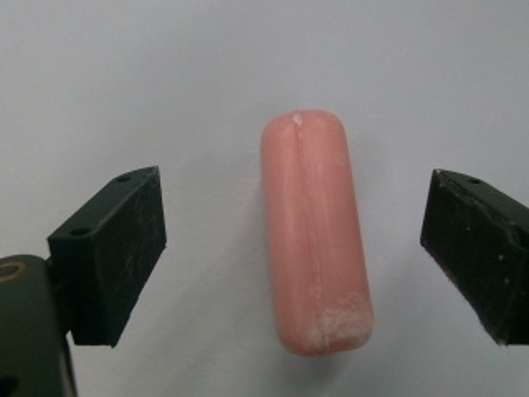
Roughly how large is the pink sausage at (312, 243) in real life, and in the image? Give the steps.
Real span ≈ 7.5 cm
Edge pixels: (293, 113), (329, 352)
Apparent span = √((329 - 293)² + (352 - 113)²) = 242 px
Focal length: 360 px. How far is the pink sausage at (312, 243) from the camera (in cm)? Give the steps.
Distance from the camera = focal length · real span / apparent span = 360 · 7.5 / 242 = 11.2 cm
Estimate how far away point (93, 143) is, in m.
0.17
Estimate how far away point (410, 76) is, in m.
0.18
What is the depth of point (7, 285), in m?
0.07
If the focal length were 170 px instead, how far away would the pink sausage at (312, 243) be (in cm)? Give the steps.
Distance from the camera = focal length · real span / apparent span = 170 · 7.5 / 242 = 5.3 cm
